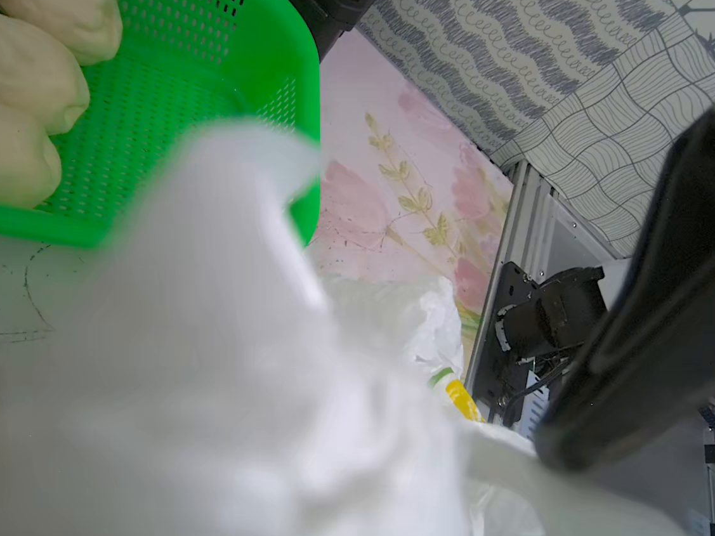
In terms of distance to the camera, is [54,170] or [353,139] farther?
[353,139]

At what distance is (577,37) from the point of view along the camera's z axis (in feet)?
1.854

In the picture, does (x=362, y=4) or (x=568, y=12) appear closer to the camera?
(x=362, y=4)

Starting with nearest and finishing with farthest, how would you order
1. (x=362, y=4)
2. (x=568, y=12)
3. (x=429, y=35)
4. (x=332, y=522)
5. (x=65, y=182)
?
(x=332, y=522) < (x=65, y=182) < (x=362, y=4) < (x=568, y=12) < (x=429, y=35)

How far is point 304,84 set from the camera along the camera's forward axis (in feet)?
1.263

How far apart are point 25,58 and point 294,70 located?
19.6 centimetres

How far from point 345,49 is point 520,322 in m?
0.395

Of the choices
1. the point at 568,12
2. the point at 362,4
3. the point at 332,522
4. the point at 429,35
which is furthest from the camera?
the point at 429,35

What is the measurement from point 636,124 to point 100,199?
0.672 m

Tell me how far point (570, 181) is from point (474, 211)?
0.754 feet

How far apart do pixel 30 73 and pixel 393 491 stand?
0.351m

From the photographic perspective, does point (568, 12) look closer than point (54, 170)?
No

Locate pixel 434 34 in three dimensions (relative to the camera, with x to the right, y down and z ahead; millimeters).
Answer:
(113, -318, 638)

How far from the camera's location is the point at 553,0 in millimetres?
548

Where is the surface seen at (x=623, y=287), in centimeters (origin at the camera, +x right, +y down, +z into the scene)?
(4.8, 0.3, 7.5)

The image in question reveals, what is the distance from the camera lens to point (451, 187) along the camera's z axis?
59.5 cm

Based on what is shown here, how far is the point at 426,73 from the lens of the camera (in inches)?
27.07

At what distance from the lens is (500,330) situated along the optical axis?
516mm

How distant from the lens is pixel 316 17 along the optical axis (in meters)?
0.431

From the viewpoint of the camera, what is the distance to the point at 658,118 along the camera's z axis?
0.592m

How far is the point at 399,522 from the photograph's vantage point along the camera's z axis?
0.077 meters

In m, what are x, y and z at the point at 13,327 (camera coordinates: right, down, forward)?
(-0.234, 0.039, 0.296)

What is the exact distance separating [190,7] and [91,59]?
98 mm
